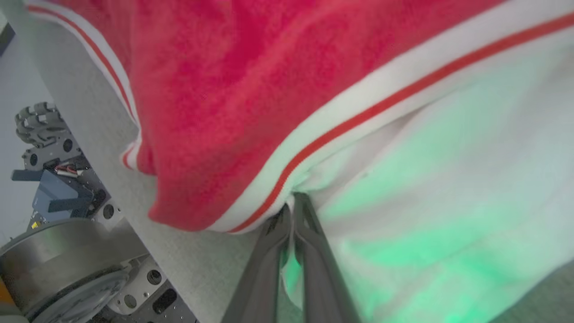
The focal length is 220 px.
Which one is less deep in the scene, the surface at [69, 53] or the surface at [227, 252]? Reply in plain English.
Looking at the surface at [69, 53] and the surface at [227, 252], the camera sits closer to the surface at [227, 252].
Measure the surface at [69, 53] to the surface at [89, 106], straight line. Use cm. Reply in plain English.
The straight-line distance between the surface at [69, 53] and the surface at [89, 106] is 3.9 cm.
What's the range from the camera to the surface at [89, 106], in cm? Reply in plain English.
From the lens, the surface at [89, 106] is about 13.1 cm away.
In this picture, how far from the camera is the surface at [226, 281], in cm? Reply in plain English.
The estimated depth of the surface at [226, 281] from the camera is 11.2 cm.
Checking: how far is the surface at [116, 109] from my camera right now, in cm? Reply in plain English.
Relative to the camera, the surface at [116, 109] sits at a depth of 12.6 cm.
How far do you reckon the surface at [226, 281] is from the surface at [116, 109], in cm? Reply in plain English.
Taking depth into account, the surface at [226, 281] and the surface at [116, 109] are 11.5 cm apart.
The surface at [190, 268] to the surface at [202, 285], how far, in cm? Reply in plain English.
The actual distance between the surface at [190, 268] and the surface at [202, 285] is close to 1.1 cm.
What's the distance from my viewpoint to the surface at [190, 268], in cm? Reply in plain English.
The picture puts the surface at [190, 268] at a depth of 11.7 cm.
